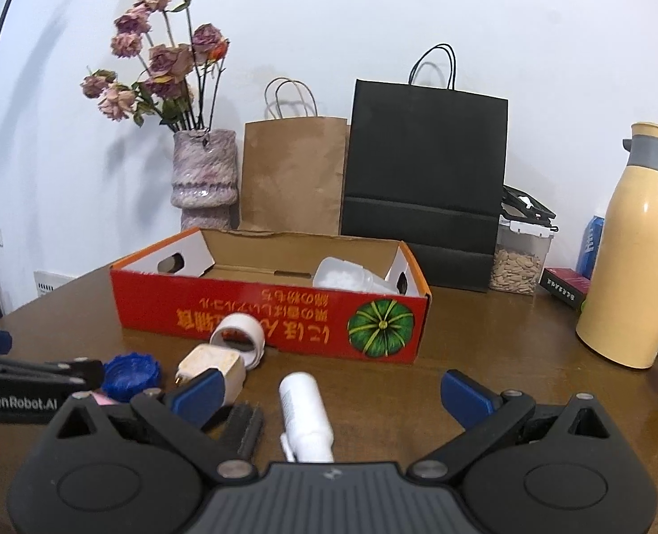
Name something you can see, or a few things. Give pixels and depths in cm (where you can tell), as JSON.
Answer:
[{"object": "cream thermos", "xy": [637, 257]}, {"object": "white spray bottle", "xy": [305, 411], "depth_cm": 19.6}]

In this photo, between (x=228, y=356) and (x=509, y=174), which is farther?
(x=509, y=174)

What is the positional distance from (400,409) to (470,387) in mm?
154

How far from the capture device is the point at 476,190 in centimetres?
48.1

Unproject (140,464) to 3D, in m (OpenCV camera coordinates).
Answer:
(-0.037, 0.037, 0.048)

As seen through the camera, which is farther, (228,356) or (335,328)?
(335,328)

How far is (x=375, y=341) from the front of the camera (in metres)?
0.30

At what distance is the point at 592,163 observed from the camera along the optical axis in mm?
508

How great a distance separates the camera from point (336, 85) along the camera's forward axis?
0.58m

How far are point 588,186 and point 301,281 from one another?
24.34 inches

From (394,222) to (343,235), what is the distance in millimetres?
84

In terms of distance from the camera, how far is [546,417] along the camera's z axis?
0.229 ft

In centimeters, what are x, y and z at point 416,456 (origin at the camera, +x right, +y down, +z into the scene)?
(5.9, 12.6, 19.1)

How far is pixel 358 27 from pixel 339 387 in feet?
2.12

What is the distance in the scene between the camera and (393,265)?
0.50 meters

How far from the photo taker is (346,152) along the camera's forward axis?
0.57m

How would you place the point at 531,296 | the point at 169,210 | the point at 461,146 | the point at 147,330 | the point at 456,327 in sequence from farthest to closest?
the point at 169,210, the point at 531,296, the point at 461,146, the point at 456,327, the point at 147,330

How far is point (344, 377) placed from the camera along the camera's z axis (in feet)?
0.92
